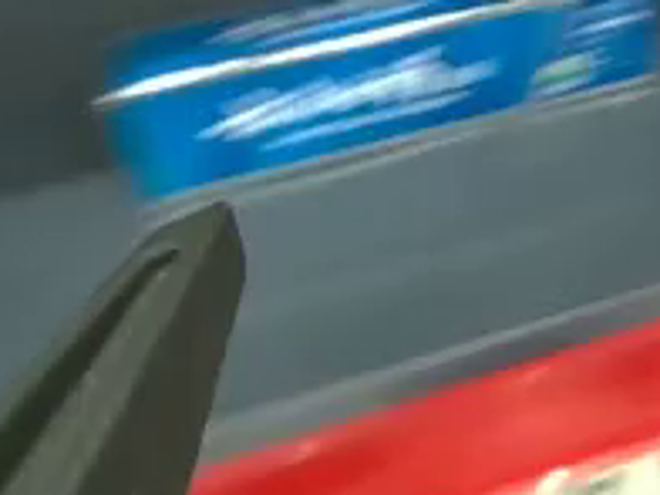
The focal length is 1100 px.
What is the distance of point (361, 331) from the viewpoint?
13.40 inches

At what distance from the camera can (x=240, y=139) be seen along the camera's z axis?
15.97 inches

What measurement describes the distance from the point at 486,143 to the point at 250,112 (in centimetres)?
8.3

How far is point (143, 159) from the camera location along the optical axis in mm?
404

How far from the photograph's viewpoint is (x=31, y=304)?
1.250ft

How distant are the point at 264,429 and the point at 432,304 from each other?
6.4 centimetres

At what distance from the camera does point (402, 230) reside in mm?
376

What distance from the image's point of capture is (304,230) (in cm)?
38.5

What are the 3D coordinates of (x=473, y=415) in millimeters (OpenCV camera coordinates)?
(42, 49, 322)

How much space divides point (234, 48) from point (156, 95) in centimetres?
3.0

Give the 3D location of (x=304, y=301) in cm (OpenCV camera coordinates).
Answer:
(-0.6, 1.8, 35.7)

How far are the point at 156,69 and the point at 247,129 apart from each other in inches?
1.37

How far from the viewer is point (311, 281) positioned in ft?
1.193

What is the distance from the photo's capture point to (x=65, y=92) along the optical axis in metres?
0.480

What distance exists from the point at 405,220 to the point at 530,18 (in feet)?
0.287

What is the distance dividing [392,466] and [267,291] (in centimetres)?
7.3

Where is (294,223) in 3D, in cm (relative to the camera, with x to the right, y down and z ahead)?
(-1.0, -0.7, 38.9)

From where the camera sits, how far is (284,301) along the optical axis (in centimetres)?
35.8
